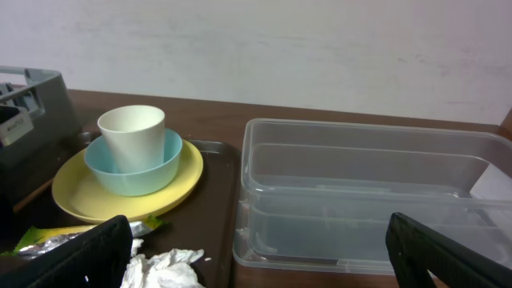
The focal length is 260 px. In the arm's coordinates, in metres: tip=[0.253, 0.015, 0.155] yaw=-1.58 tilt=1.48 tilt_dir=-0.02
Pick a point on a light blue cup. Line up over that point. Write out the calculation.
Light blue cup: at (131, 173)
Where the gripper would land: below the image
Offset right in the image ~ -0.150 m
Offset up in the image ~ 0.198 m
Image right, in the arm's axes = (cos(yaw), sin(yaw)) = (cos(-1.58), sin(-1.58)) = (-0.009, -1.000)
Image up, in the arm's axes = (-sin(yaw), cos(yaw)) = (1.000, -0.009)
Move = offset right * image right + offset up * image up = -0.150 * (-0.009, -1.000) + 0.198 * (1.000, -0.009) = (0.199, 0.148) m
Target = tip + move = (0.253, 0.015) + (0.199, 0.148) = (0.452, 0.163) m
Distance to move = sqrt(0.199**2 + 0.148**2) = 0.248 m
Lined up already (within 0.02 m)? 0.248 >= 0.02, so no
